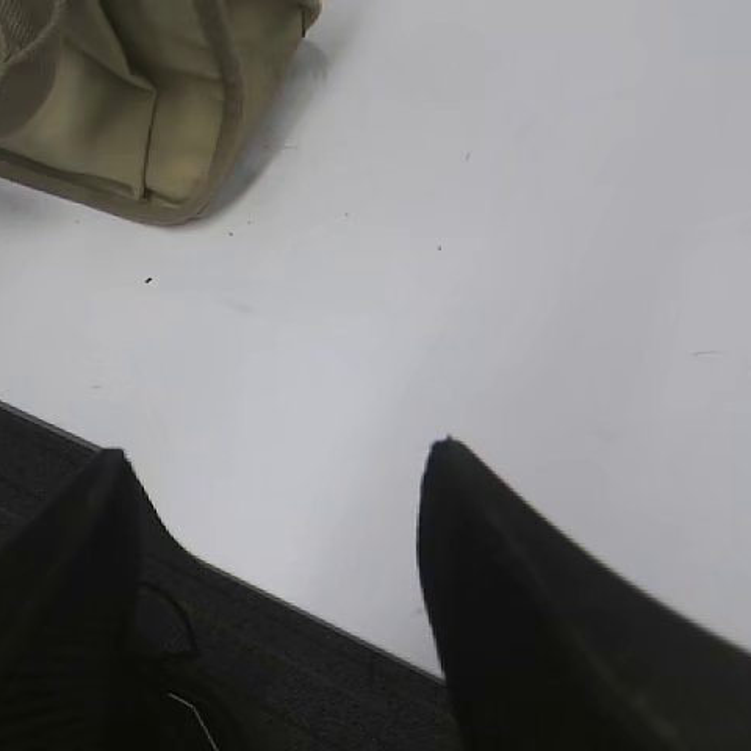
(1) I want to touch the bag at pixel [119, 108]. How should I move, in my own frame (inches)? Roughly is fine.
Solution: Left 3 in / up 1 in / forward 12 in
